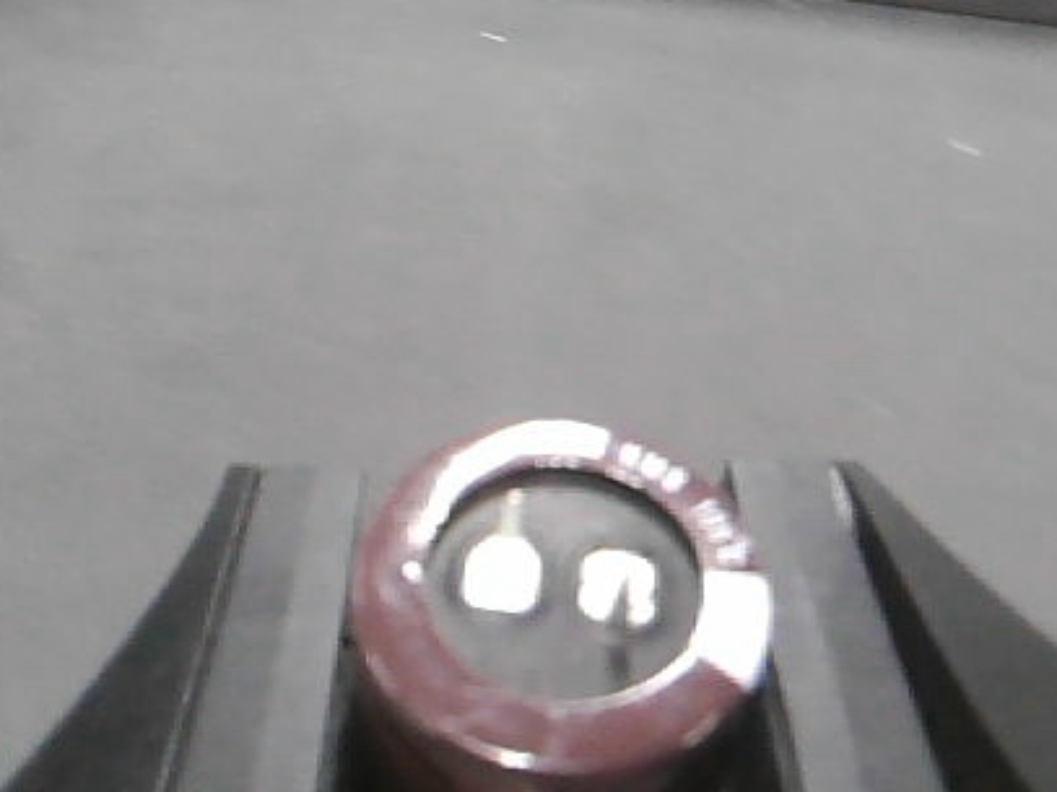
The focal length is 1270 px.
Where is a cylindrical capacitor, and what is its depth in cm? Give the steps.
Location: (562, 590)
Edges: (357, 647), (764, 647)
Apparent span = 764 - 357 = 407 px
Real span ≈ 2.8 cm
Depth = focal length × real span / apparent span = 1270 × 2.8 / 407 = 8.7 cm
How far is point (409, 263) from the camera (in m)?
0.651
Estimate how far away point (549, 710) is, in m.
0.086
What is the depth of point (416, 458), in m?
0.546
